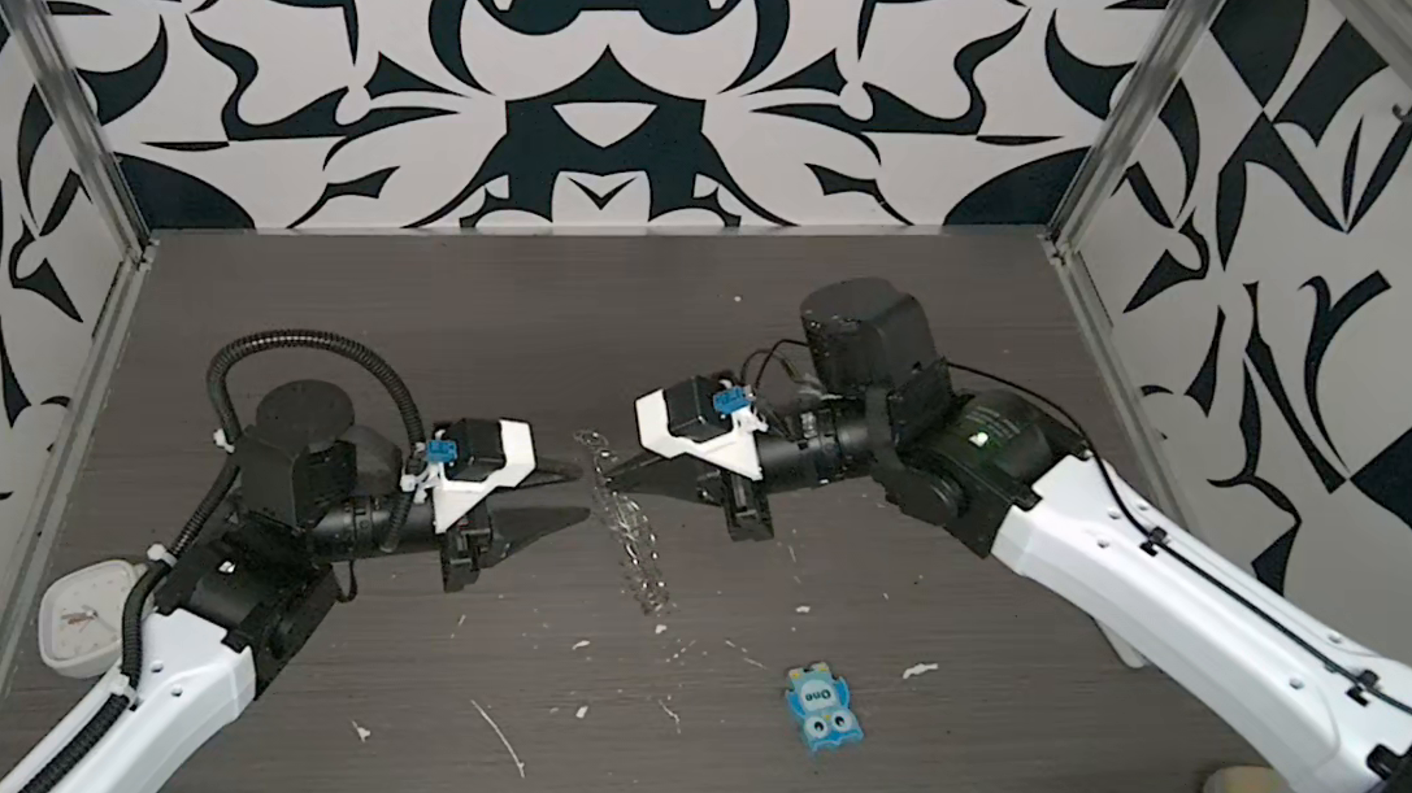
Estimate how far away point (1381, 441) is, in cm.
79.5
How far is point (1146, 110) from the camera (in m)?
1.104
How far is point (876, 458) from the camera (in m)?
0.563
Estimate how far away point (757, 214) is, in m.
1.271
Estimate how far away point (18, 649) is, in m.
0.919
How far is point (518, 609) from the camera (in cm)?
92.3
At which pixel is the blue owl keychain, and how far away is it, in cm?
(821, 702), 85.0 cm
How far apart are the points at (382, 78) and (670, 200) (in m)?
0.380
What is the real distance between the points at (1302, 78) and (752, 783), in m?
0.799
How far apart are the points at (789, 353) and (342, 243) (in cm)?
74.7
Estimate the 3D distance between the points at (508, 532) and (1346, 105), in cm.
80.5
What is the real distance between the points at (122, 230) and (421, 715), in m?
0.730
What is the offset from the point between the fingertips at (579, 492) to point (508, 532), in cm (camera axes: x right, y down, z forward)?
-4.7, 1.7, -5.4
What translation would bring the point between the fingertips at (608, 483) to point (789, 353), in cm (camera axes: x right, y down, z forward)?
11.0, -8.9, -5.2
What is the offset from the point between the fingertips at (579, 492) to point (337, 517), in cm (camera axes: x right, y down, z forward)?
-15.4, 0.5, -6.4
